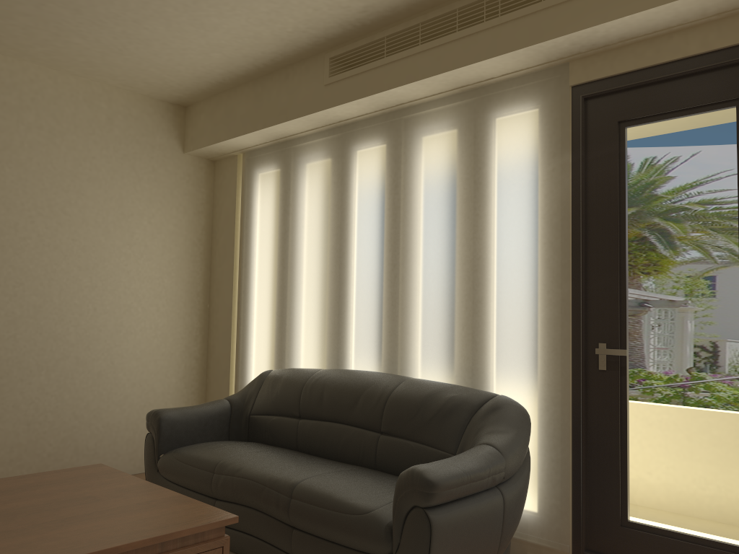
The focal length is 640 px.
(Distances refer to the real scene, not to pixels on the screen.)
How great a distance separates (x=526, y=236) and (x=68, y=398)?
344cm

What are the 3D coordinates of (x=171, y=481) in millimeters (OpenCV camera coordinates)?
(-1176, 1215, 3801)

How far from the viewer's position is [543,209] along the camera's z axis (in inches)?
132

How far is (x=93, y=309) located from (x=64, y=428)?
0.88m

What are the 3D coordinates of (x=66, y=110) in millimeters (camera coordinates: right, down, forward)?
(-2225, -1225, 4693)

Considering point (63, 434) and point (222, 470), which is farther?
point (63, 434)

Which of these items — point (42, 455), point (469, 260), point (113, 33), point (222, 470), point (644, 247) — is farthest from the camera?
point (42, 455)

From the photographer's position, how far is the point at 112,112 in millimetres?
4945

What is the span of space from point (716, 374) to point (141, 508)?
8.15 feet

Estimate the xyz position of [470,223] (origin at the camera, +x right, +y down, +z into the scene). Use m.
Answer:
(0.58, -0.30, 3.68)

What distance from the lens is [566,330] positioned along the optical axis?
324 cm

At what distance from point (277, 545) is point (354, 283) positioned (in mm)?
1771

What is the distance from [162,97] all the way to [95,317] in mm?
1841

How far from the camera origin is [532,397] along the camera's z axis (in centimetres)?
334

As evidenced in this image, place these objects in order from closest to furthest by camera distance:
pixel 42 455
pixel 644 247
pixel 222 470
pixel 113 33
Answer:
pixel 644 247, pixel 222 470, pixel 113 33, pixel 42 455

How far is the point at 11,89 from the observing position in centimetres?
443

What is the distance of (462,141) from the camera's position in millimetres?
3750

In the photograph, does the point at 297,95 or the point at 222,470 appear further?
the point at 297,95

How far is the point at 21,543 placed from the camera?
209 centimetres

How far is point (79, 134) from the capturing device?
4755 millimetres

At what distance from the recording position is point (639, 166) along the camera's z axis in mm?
3106

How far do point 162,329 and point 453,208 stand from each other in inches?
108

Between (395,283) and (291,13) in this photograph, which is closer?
(291,13)
